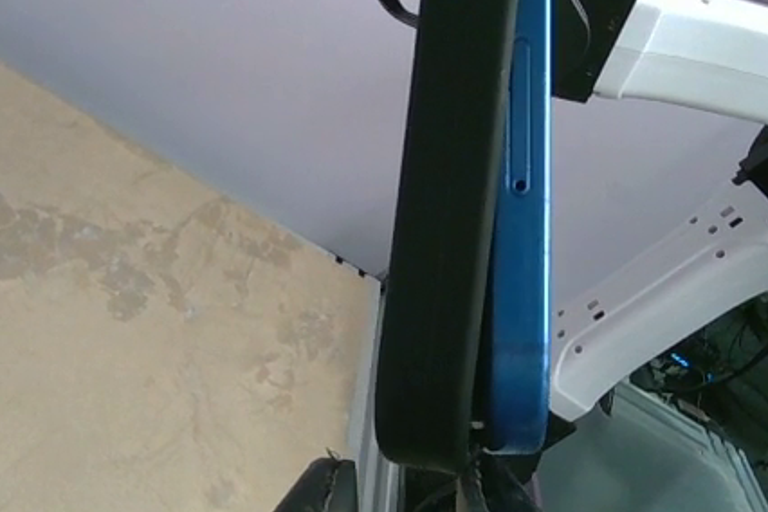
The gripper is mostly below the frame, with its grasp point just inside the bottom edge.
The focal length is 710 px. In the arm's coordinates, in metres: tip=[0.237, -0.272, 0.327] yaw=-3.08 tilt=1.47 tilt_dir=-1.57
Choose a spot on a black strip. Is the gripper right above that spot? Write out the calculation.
Black strip: pixel (448, 173)
Where the gripper would land: (405, 496)
Offset right in the picture ≈ -0.018 m (measured in the arm's xy plane; from this camera angle, the point appears right of the landing spot)
Offset up in the picture ≈ 0.015 m
Picture right, in the arm's axes = (cos(yaw), sin(yaw)) = (cos(-3.08), sin(-3.08)) = (-0.998, -0.062)
Picture up, in the arm's axes = (-sin(yaw), cos(yaw)) = (0.062, -0.998)
Move = offset right × picture right + offset up × picture up = -0.018 × (-0.998, -0.062) + 0.015 × (0.062, -0.998) = (0.019, -0.014) m
Goal = tip + move = (0.237, -0.272) + (0.019, -0.014) = (0.256, -0.286) m
Distance to move = √(0.019² + (-0.014)²) = 0.024 m
Lined up (within 0.02 m)? 0.024 ≥ 0.02, so no
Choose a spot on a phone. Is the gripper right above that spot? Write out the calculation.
Phone: pixel (523, 173)
Where the gripper would land: (405, 496)
Offset right in the picture ≈ -0.009 m (measured in the arm's xy plane; from this camera angle, the point appears right of the landing spot)
Offset up in the picture ≈ 0.019 m
Picture right, in the arm's axes = (cos(yaw), sin(yaw)) = (cos(-3.08), sin(-3.08)) = (-0.998, -0.062)
Picture up, in the arm's axes = (-sin(yaw), cos(yaw)) = (0.062, -0.998)
Move = offset right × picture right + offset up × picture up = -0.009 × (-0.998, -0.062) + 0.019 × (0.062, -0.998) = (0.010, -0.018) m
Goal = tip + move = (0.237, -0.272) + (0.010, -0.018) = (0.247, -0.290) m
Distance to move = √(0.010² + (-0.018)²) = 0.021 m
Lined up (within 0.02 m)? 0.021 ≥ 0.02, so no
